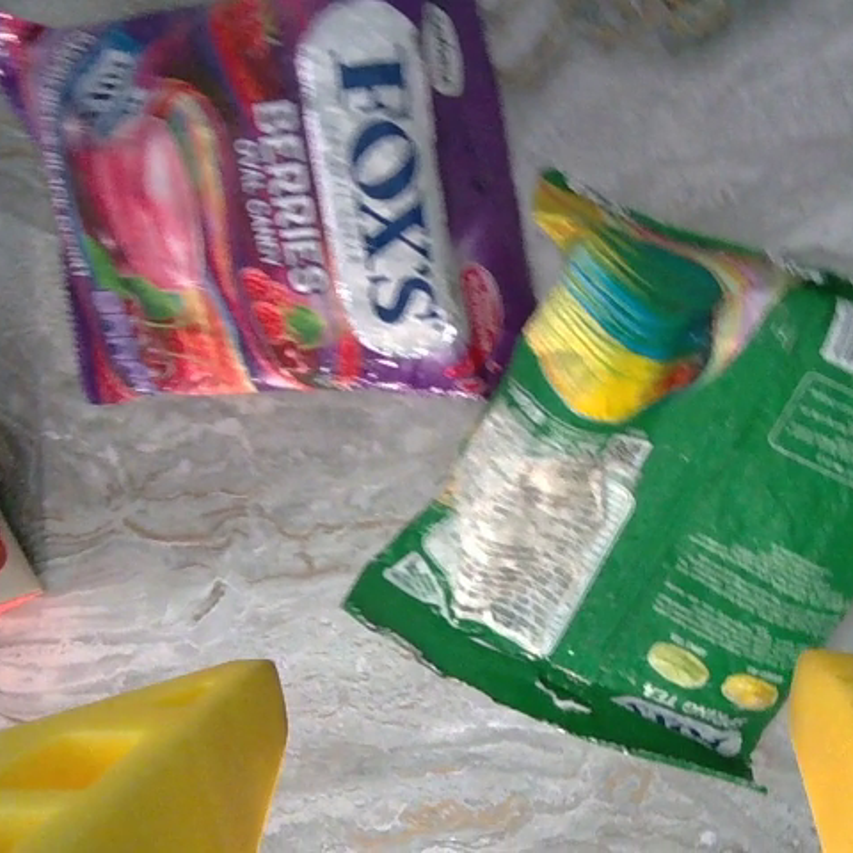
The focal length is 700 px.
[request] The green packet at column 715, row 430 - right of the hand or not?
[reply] yes
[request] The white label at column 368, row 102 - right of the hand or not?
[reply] no
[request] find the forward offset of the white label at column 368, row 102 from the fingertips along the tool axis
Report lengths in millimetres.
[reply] 142 mm
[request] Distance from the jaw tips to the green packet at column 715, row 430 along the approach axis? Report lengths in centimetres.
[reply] 8.9 cm
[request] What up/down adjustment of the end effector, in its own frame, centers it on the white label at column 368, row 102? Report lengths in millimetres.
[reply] up by 72 mm
